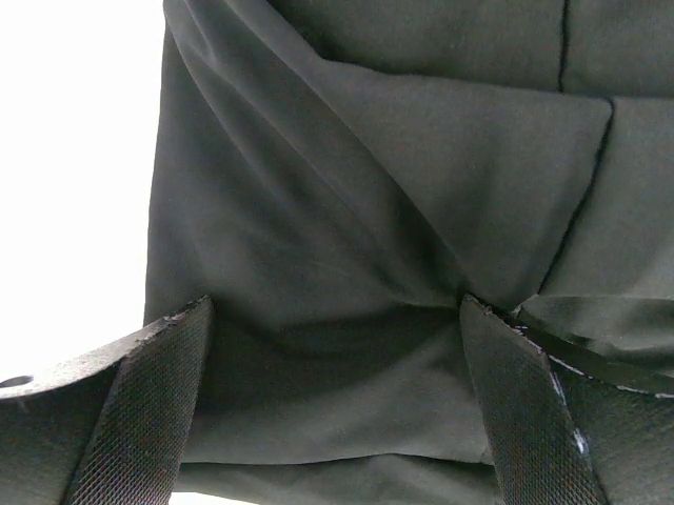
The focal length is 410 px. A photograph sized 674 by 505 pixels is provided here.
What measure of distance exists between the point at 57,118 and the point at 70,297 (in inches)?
2.53

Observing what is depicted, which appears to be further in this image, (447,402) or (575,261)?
(447,402)

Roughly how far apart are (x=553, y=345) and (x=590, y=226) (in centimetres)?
4.2

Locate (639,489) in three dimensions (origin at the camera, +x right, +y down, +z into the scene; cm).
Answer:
(4.9, 3.8, 6.5)

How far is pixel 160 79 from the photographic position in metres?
0.13

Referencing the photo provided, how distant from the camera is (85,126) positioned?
135 mm

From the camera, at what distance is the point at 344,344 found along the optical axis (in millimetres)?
144

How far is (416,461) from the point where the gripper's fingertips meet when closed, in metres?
0.07

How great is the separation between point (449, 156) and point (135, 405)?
0.333ft

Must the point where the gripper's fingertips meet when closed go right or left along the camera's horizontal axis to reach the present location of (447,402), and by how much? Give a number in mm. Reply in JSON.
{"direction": "right", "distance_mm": 40}

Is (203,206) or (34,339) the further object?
(34,339)

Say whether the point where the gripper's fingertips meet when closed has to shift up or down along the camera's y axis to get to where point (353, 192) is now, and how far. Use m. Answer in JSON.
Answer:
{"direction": "up", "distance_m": 0.037}

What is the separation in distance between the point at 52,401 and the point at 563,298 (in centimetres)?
13.6

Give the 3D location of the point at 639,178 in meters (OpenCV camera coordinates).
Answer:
(0.083, -0.021, 0.111)

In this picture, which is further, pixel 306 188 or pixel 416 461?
pixel 416 461

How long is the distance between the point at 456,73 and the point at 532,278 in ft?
0.21

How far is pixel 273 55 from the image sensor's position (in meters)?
0.12

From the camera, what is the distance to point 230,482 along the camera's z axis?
160mm

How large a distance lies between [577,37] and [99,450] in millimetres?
154

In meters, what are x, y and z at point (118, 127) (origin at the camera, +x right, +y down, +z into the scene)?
(-0.073, -0.042, 0.135)

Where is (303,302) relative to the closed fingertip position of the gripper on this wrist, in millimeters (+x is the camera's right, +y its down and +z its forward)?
(-10, -2, -10)

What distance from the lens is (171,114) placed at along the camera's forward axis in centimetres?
12.7

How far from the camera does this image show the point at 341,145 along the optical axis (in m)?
0.12

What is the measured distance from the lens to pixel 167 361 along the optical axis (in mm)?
111

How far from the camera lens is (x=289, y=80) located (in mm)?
119
